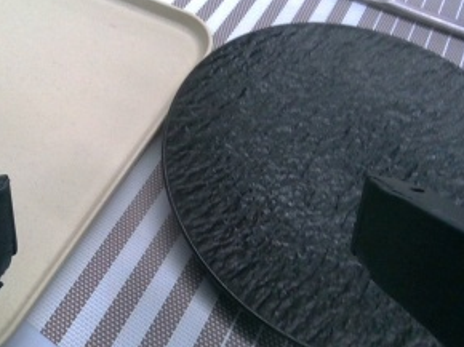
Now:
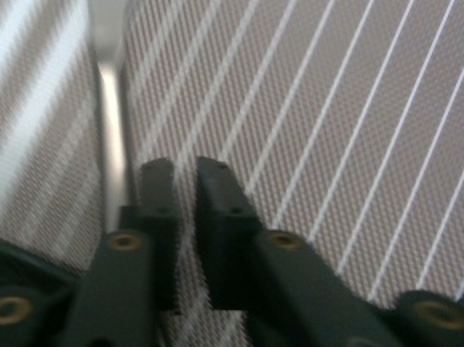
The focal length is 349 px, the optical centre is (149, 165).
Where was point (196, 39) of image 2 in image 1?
[423, 0]
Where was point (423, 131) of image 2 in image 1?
out of view
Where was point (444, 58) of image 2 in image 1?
out of view
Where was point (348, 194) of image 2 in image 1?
out of view
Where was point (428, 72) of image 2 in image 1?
out of view
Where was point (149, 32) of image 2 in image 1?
out of view
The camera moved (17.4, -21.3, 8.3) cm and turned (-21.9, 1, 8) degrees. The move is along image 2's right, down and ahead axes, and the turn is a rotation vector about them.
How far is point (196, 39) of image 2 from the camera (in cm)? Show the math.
Match in image 1: (423, 0)
Lens distortion: small
With the camera's turn undone = (423, 0) rotated by (21.9, -1, -8) degrees = (464, -264)
Disparity in y = -264 - 39 = -303 px
Pixels from centre = -264 - 165 = -429 px
Depth = (focal length · move down - pixels from centre · move ahead) / disparity = (349 · (-21.3) - (-429) · 8.3) / (-303) = (-7433.7 - (-3560.7)) / (-303) = -3873 / (-303) = 12.8 cm
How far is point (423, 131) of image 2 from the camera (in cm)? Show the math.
Match in image 1: out of view, so can't triangulate
Depth by eye ≈ 12.0 cm
